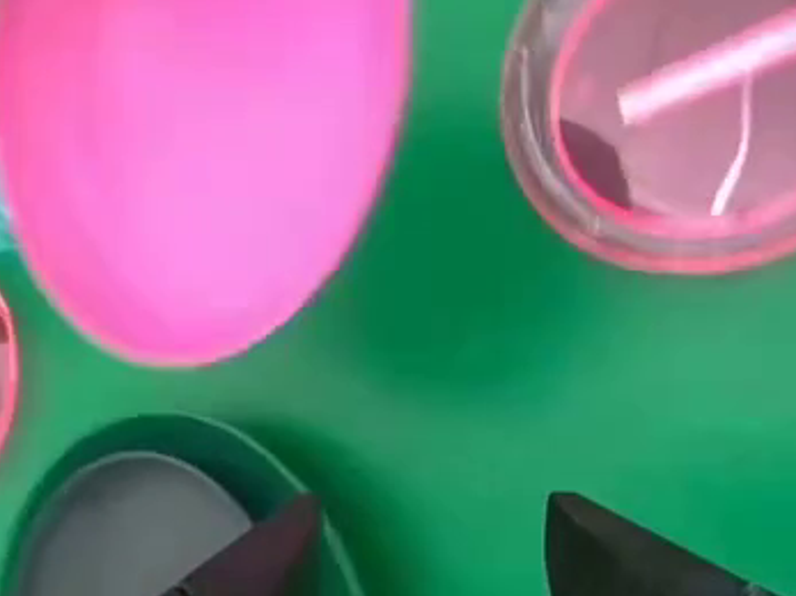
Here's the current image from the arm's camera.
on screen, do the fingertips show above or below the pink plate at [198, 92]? Below
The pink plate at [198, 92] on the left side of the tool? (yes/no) Yes
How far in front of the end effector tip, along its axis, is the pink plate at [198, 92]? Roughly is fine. 0.18 metres
